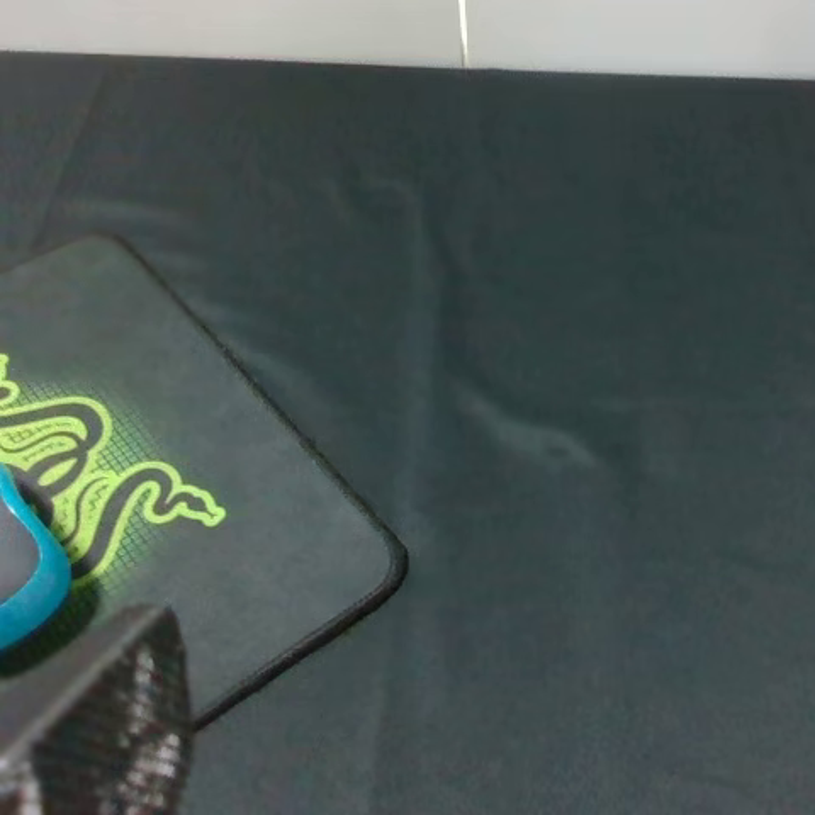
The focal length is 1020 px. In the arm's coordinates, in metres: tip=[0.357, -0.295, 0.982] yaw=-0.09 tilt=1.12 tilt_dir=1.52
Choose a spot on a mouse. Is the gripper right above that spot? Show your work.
Mouse: at (36, 569)
Going straight down, the gripper lands: below the image
Error right in the image ≈ -0.203 m
Error up in the image ≈ 0.151 m
Image right, in the arm's axes = (cos(yaw), sin(yaw)) = (cos(-0.09), sin(-0.09)) = (0.996, -0.090)
Image up, in the arm's axes = (-sin(yaw), cos(yaw)) = (0.090, 0.996)
Move = error right × image right + error up × image up = -0.203 × (0.996, -0.090) + 0.151 × (0.090, 0.996) = (-0.189, 0.169) m
Goal = tip + move = (0.357, -0.295) + (-0.189, 0.169) = (0.168, -0.126) m
Length of the move = √((-0.189)² + 0.169²) = 0.254 m
Lined up (within 0.02 m)? 0.254 ≥ 0.02, so no
